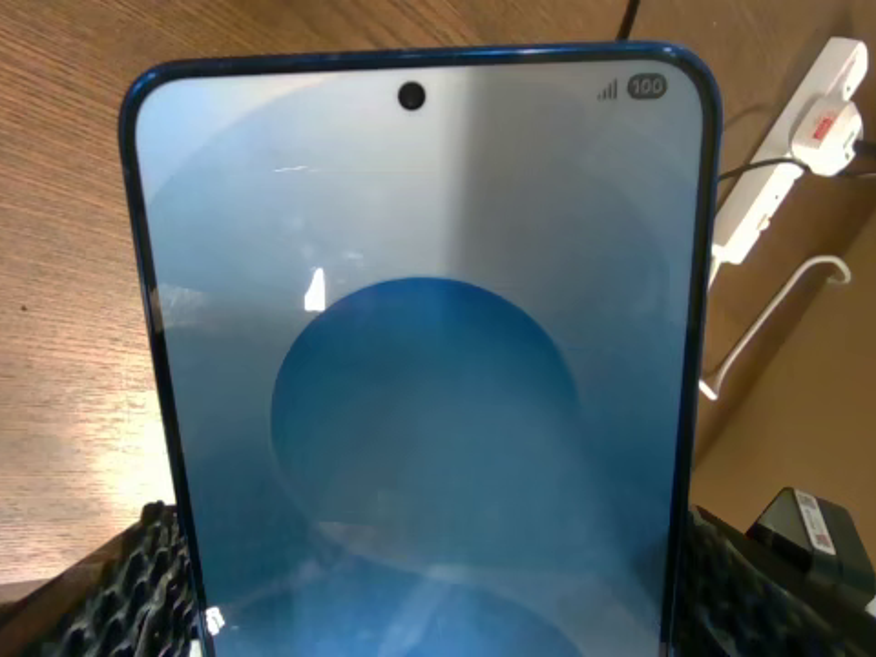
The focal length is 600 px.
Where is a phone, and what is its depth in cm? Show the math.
Pixel: (422, 212)
Opposite edges: (154, 350), (699, 350)
Apparent size = 699 - 154 = 545 px
Physical size ≈ 7.6 cm
Depth = focal length · physical size / apparent size = 600 · 7.6 / 545 = 8.4 cm
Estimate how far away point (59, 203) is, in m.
0.220
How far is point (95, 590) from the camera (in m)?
0.066
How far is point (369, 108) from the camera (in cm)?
7.5
